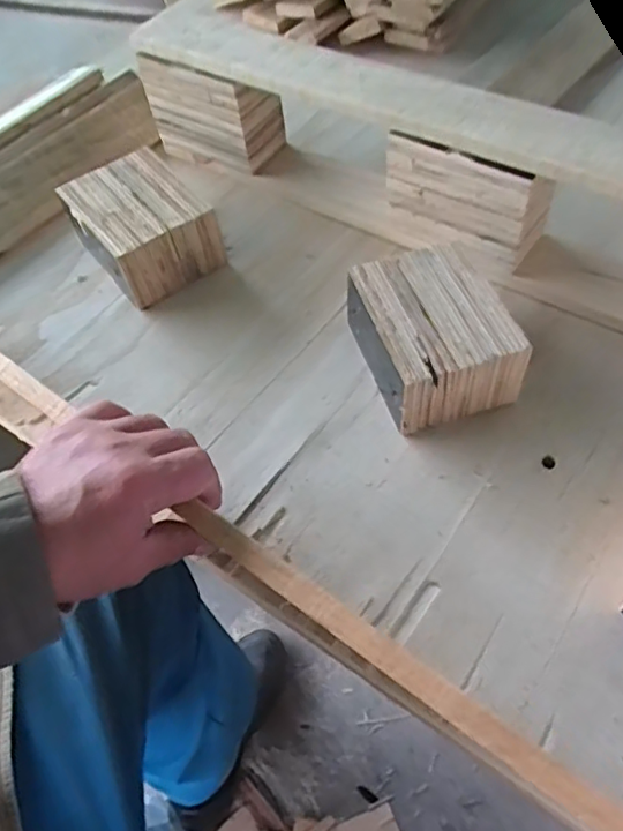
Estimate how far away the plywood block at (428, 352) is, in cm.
49.1
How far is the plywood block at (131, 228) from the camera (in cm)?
59.6
